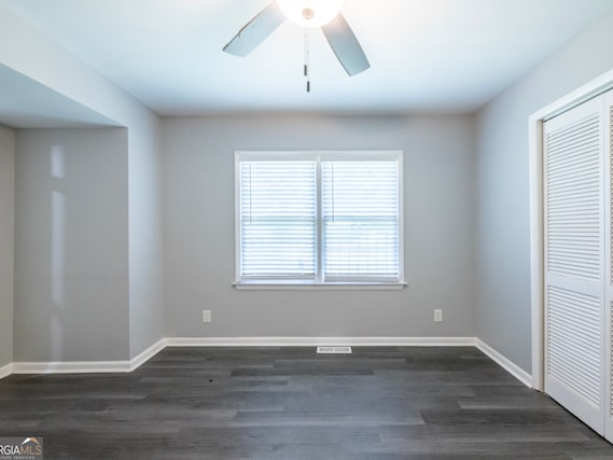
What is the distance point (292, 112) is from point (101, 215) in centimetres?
203

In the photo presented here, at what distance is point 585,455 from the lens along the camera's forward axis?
1.82 meters

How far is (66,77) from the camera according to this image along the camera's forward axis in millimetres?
2327

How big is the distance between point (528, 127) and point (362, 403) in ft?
8.05

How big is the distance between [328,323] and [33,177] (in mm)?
3049

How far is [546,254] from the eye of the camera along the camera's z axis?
2.45 m

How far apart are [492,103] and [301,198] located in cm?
207

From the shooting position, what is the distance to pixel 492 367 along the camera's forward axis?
9.72ft

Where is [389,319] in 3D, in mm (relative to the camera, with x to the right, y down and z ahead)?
(891, 957, 3568)

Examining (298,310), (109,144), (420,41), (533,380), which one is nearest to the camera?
(420,41)

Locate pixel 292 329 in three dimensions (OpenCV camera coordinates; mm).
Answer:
(-146, 1065, 3619)

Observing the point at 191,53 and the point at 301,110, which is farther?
the point at 301,110

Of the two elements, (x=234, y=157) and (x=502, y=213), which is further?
(x=234, y=157)

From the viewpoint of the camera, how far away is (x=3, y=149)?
296cm

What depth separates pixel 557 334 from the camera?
92.8 inches

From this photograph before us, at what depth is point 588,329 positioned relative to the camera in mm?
2061

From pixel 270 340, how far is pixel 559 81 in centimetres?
335

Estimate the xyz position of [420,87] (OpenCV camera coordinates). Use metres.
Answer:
(0.99, -1.23, 2.86)

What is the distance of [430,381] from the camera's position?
2725mm

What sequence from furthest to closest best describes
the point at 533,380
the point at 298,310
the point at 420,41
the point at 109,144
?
the point at 298,310, the point at 109,144, the point at 533,380, the point at 420,41

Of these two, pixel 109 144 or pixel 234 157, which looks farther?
pixel 234 157

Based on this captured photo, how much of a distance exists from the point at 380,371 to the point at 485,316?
49.8 inches

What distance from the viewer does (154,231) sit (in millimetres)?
3503
